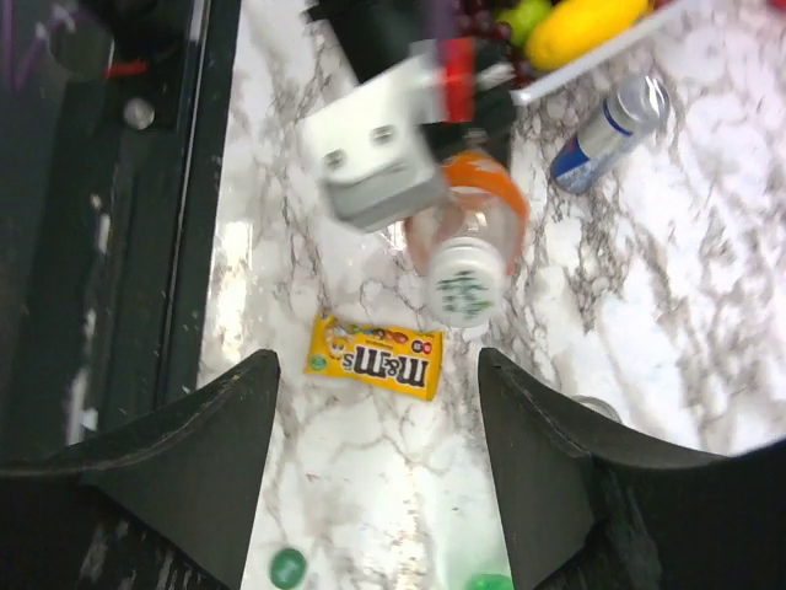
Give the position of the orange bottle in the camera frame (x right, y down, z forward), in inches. (1.0, -0.8, 7.4)
